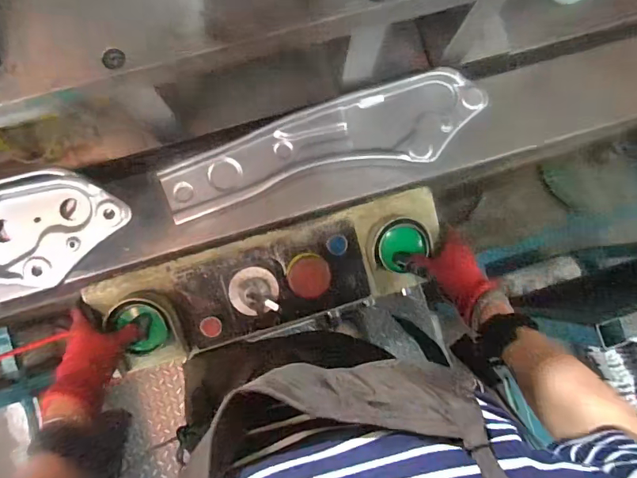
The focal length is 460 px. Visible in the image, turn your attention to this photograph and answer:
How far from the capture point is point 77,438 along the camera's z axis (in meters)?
0.483

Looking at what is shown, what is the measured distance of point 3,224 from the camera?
1.690 ft

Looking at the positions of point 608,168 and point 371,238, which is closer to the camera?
point 371,238

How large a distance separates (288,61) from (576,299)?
5.124 ft

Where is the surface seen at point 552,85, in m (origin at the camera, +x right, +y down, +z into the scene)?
(0.447, -0.292, 0.876)

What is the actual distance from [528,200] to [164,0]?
160.9cm

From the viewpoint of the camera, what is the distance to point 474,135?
0.962 m

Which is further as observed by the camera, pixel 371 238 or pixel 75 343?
pixel 371 238

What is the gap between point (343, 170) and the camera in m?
0.634

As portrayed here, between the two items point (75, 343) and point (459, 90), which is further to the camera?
point (459, 90)

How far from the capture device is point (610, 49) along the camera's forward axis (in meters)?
0.777

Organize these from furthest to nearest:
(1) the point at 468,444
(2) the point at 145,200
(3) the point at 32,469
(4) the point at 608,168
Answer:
(4) the point at 608,168 → (2) the point at 145,200 → (3) the point at 32,469 → (1) the point at 468,444

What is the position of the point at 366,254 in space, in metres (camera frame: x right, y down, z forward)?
(0.069, 0.022, 0.653)

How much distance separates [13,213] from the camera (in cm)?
51.1

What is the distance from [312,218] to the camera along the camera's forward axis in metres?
0.639

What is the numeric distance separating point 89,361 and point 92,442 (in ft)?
0.331

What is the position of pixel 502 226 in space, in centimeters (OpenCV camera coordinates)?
(70.4, -4.7, 175.0)

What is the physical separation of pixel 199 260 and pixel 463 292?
0.351 m

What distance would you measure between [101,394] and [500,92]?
0.891 m

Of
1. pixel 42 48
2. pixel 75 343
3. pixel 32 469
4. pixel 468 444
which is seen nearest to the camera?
pixel 468 444

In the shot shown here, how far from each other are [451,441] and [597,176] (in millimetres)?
1784

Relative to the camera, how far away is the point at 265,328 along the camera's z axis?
0.642 metres

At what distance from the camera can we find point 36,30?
0.399m
